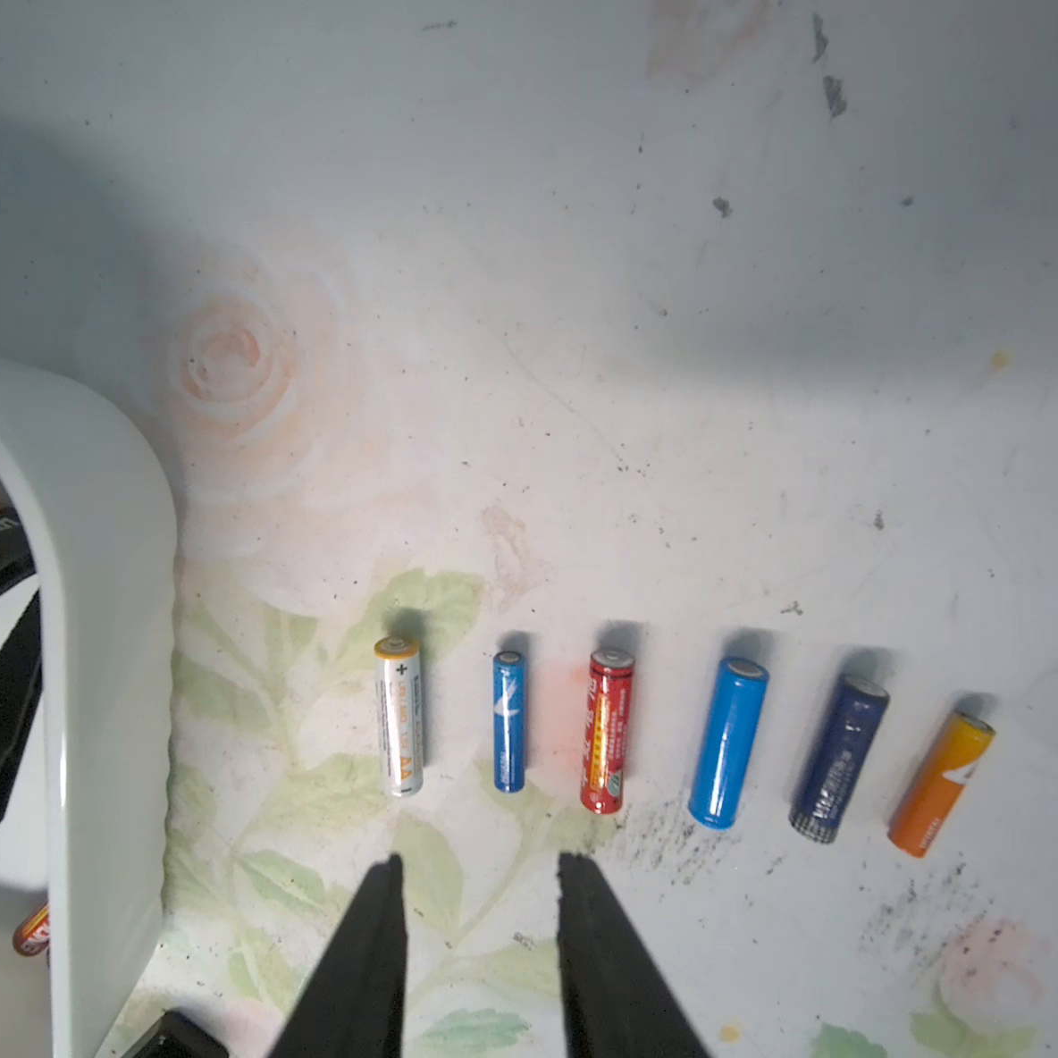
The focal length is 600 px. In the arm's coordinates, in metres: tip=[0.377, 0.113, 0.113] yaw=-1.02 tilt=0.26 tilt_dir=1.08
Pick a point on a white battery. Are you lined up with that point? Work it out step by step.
White battery: pixel (396, 653)
Where the gripper would land: (510, 628)
Gap right in the picture: about -0.035 m
Gap up in the picture: about -0.007 m
Picture right, in the arm's axes = (cos(yaw), sin(yaw)) = (cos(-1.02), sin(-1.02)) = (0.523, -0.852)
Picture up, in the arm's axes = (-sin(yaw), cos(yaw)) = (0.852, 0.523)
Move = gap right * picture right + gap up * picture up = -0.035 * (0.523, -0.852) + (-0.007) * (0.852, 0.523) = (-0.024, 0.026) m
Goal = tip + move = (0.377, 0.113) + (-0.024, 0.026) = (0.353, 0.139) m
Length of the move = sqrt((-0.024)^2 + 0.026^2) = 0.035 m
Lined up (within 0.02 m)? 0.035 >= 0.02, so no
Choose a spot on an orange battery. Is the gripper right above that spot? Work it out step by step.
Orange battery: pixel (968, 735)
Where the gripper would land: (510, 628)
Gap right in the picture: about 0.133 m
Gap up in the picture: about -0.021 m
Picture right, in the arm's axes = (cos(yaw), sin(yaw)) = (cos(-1.02), sin(-1.02)) = (0.523, -0.852)
Picture up, in the arm's axes = (-sin(yaw), cos(yaw)) = (0.852, 0.523)
Move = gap right * picture right + gap up * picture up = 0.133 * (0.523, -0.852) + (-0.021) * (0.852, 0.523) = (0.052, -0.124) m
Goal = tip + move = (0.377, 0.113) + (0.052, -0.124) = (0.429, -0.011) m
Length of the move = sqrt(0.052^2 + (-0.124)^2) = 0.134 m
Lined up (within 0.02 m)? 0.134 >= 0.02, so no
